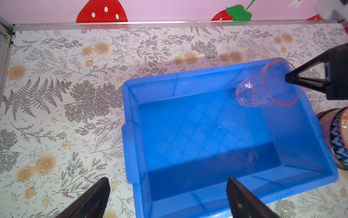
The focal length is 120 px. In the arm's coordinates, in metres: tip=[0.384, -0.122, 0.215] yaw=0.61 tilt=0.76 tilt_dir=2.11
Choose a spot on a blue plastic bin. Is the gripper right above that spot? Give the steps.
Blue plastic bin: at (207, 132)
Going straight down, the gripper lands at: (162, 164)
Error right in the image: about 0.115 m
Error up in the image: about 0.070 m
Image right, in the arm's axes = (cos(yaw), sin(yaw)) = (cos(0.61), sin(0.61)) = (0.820, 0.573)
Image up, in the arm's axes = (-sin(yaw), cos(yaw)) = (-0.573, 0.820)
Move = error right * image right + error up * image up = 0.115 * (0.820, 0.573) + 0.070 * (-0.573, 0.820) = (0.054, 0.123) m
Goal = tip + move = (0.384, -0.122) + (0.054, 0.123) = (0.438, 0.001) m
Length of the move = sqrt(0.054^2 + 0.123^2) = 0.134 m
Lined up (within 0.02 m)? 0.134 >= 0.02, so no
